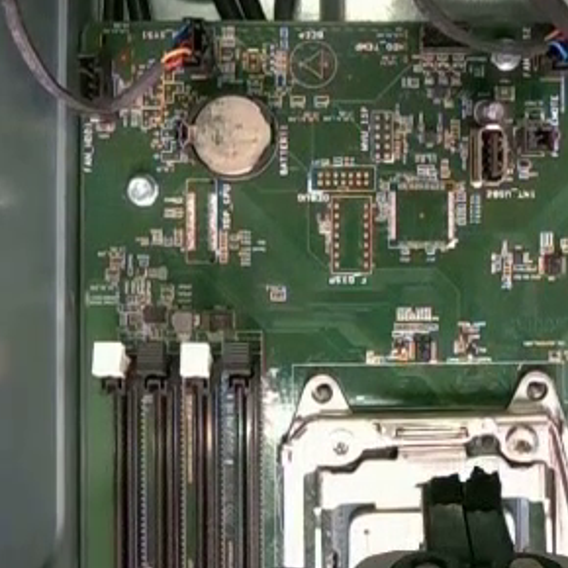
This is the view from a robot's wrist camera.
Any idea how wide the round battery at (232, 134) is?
0.019m
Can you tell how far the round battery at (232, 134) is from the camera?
0.196m
